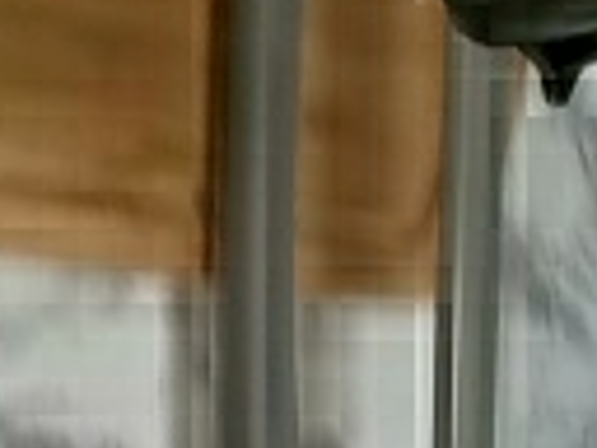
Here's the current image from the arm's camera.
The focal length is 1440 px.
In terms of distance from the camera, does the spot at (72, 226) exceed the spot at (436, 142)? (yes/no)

no

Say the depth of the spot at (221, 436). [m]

0.349

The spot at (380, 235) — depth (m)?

0.356

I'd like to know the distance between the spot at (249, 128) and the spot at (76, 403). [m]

0.074

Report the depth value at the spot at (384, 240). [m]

0.356

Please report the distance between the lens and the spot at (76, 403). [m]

0.329

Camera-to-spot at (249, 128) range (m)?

0.321

